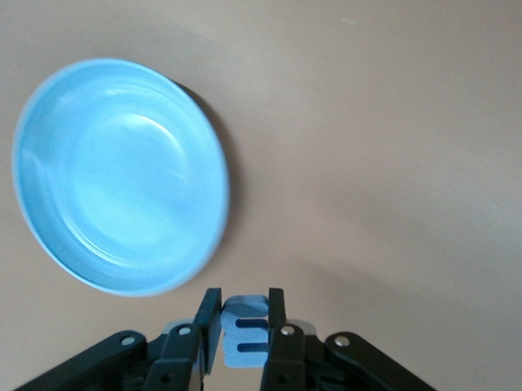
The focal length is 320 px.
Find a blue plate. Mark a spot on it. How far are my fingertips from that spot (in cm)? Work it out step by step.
Where the fingertips would meet: at (243, 318), depth: about 16.4 cm
Blue plate: at (120, 175), depth: about 28.1 cm
Ahead = object depth - fingertip depth = 28.1 - 16.4 = 11.7 cm
Right of the fingertips: about -11.8 cm
Down from the fingertips: about -8.3 cm
Straight-line distance = sqrt(ahead^2 + right^2 + down^2) = sqrt(11.7^2 + (-11.8)^2 + (-8.3)^2) = 18.6 cm
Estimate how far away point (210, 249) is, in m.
0.259
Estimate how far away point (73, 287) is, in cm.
32.2
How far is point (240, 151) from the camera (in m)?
0.263
